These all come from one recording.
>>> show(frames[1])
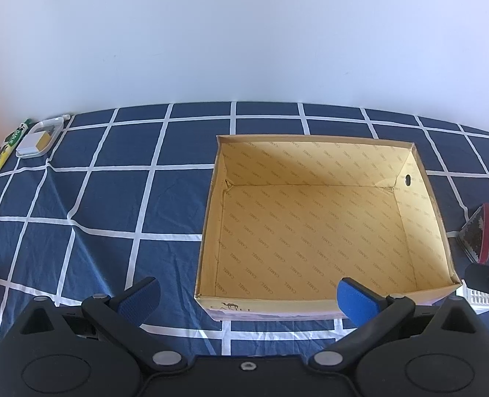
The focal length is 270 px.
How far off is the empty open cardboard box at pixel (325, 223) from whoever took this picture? Maybe 42.3cm.
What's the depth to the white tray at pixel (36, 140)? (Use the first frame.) Looks like 57.4cm.
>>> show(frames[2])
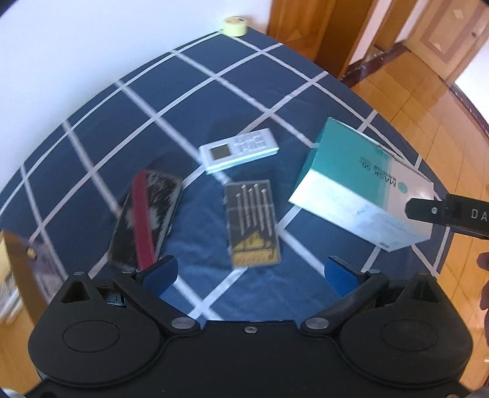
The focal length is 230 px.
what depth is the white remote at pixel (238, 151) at 34.1cm from the camera.
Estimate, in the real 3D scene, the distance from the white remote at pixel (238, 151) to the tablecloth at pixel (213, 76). 21.7cm or so.
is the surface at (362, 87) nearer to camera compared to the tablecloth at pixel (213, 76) no
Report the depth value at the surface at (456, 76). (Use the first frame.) Close to 47.4cm.
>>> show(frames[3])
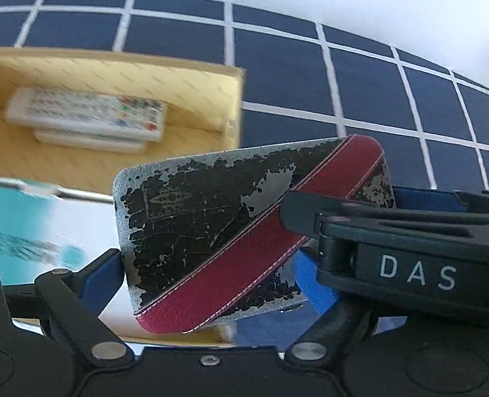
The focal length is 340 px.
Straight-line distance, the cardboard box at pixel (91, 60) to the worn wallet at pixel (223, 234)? Around 24.2cm.
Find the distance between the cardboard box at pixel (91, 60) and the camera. 27.9cm from the camera.
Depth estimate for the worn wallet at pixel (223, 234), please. The camera is 14.1cm from the worn wallet at pixel (223, 234).
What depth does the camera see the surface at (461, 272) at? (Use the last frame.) I'd say 6.4cm.
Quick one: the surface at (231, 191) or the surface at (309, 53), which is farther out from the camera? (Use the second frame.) That's the surface at (309, 53).
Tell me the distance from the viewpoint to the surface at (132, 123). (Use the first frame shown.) About 61.9cm.
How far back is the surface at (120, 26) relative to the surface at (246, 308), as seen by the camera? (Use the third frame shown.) by 27.7cm
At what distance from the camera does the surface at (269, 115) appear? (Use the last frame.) Looks like 42.4cm.
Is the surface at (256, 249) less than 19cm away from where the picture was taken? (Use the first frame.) no
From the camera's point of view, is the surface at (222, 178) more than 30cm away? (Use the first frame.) yes
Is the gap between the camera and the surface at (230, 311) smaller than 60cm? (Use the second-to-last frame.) yes
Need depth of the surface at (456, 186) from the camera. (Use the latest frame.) Around 47.2cm.
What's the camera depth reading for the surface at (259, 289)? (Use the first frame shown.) Its depth is about 36.9cm.
